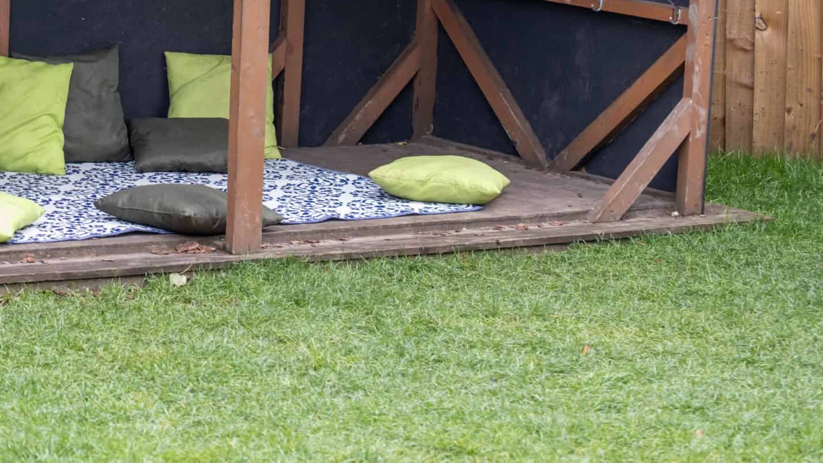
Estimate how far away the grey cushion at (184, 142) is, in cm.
1003.3
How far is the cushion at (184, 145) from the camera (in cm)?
1003.3
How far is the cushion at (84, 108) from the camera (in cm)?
996.6
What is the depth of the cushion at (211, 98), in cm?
1021.2
